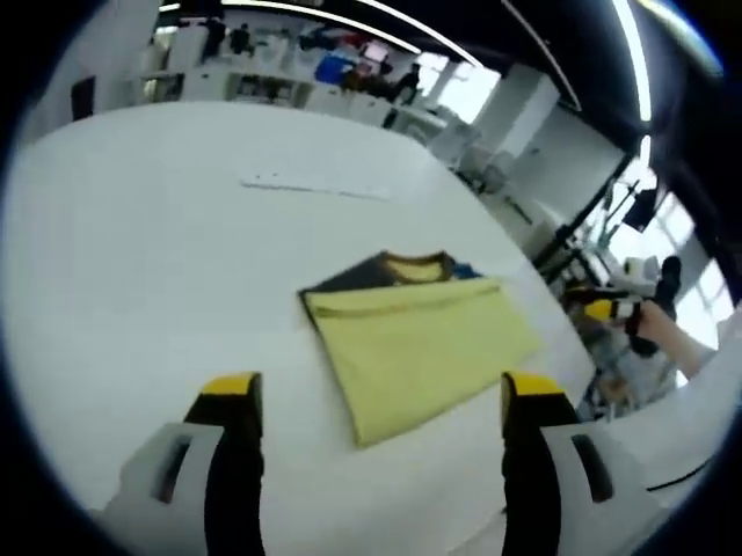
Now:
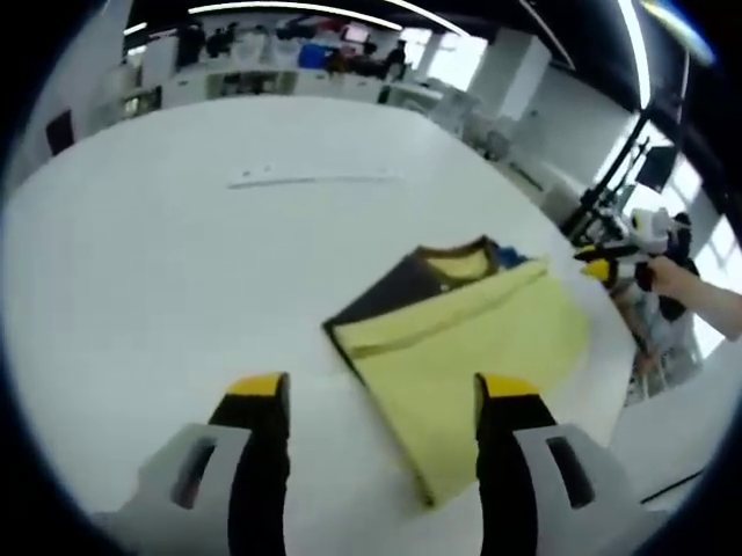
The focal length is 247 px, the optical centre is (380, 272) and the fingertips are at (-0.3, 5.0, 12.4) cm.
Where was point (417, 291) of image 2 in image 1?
[375, 282]
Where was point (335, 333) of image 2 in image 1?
[306, 298]
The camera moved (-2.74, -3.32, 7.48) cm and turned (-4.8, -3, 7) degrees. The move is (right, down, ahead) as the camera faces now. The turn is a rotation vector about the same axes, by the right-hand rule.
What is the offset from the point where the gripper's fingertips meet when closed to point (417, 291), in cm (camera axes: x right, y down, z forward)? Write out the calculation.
Match in image 1: (375, 282)
Lens distortion: small
Corrected for the turn = (375, 282) rotated by (4.8, 3, -7) degrees = (388, 261)
Parallax in y = 261 − 291 = -30 px
Pixels from centre = 261 − 272 = -11 px
Depth = (focal length × move down − pixels from centre × move ahead) / parallax = (247 × (-3.32) − (-11) × 7.48) / (-30) = (-820.04 − (-82.28)) / (-30) = -737.76 / (-30) = 24.6 cm
Right of the camera = (x − centre x) × depth / focal length = (417 − 380) × 24.6 / 247 = 3.7 cm
Down from the camera = (y − centre y) × depth / focal length = (291 − 272) × 24.6 / 247 = 1.9 cm
Offset = (right, down, depth) − fingertips = (3.7, 1.9, 24.6) − (-0.3, 5.0, 12.4) = (4.0, -3.1, 12.2) cm
If I closed now, would that point be between the fingertips? no
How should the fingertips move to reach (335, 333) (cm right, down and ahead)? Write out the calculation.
Match in image 1: (306, 298)
Lens distortion: small
Corrected for the turn = (306, 298) rotated by (4.8, 3, -7) degrees = (323, 285)
Parallax in y = 285 − 333 = -48 px
Pixels from centre = 285 − 272 = 13 px
Depth = (focal length × move down − pixels from centre × move ahead) / parallax = (247 × (-3.32) − 13 × 7.48) / (-48) = (-820.04 − 97.24) / (-48) = -917.28 / (-48) = 19.1 cm
Right of the camera = (x − centre x) × depth / focal length = (335 − 380) × 19.1 / 247 = -3.5 cm
Down from the camera = (y − centre y) × depth / focal length = (333 − 272) × 19.1 / 247 = 4.7 cm
Offset = (right, down, depth) − fingertips = (-3.5, 4.7, 19.1) − (-0.3, 5.0, 12.4) = (-3.2, -0.3, 6.7) cm
If I closed now, would that point be between the fingertips? no
